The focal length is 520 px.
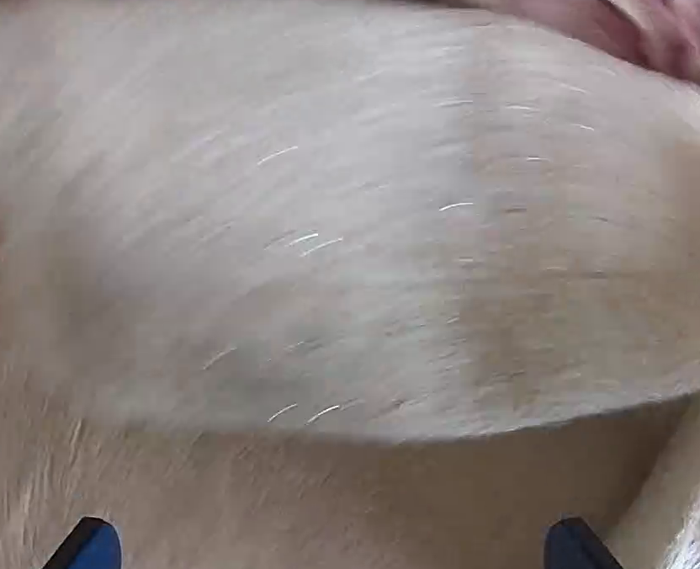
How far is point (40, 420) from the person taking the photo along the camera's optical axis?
12.2cm

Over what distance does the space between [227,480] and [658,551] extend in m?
0.135

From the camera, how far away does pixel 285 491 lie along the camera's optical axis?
135 millimetres

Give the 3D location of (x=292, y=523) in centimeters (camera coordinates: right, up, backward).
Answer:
(-1.6, -6.7, -13.3)

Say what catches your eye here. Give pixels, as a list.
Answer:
- large cream-white fuzzy garment [325, 237]

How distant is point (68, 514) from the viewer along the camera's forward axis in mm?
118

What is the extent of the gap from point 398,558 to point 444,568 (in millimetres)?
17

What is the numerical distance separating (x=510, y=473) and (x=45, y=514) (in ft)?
0.479

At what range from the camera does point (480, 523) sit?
149 mm

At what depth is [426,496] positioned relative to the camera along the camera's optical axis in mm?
147

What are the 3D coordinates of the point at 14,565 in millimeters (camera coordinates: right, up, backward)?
(-98, -77, -108)

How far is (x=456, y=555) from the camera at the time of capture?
14.4cm

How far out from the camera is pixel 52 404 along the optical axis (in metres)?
0.125

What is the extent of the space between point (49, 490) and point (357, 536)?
0.092 meters

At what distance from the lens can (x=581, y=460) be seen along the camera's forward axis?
0.163 meters
